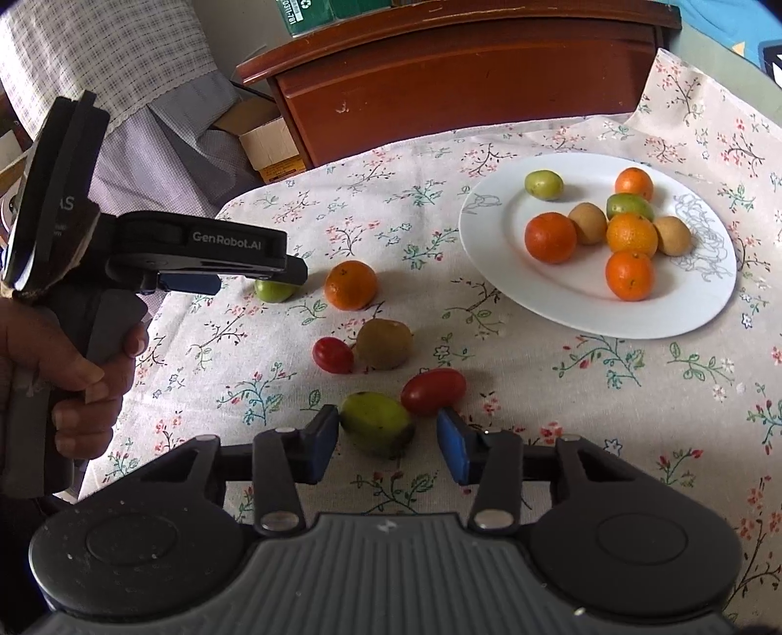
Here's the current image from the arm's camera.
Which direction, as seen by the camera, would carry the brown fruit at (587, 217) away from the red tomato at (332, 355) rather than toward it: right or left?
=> Right.
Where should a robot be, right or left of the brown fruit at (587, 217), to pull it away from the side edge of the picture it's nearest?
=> Left.
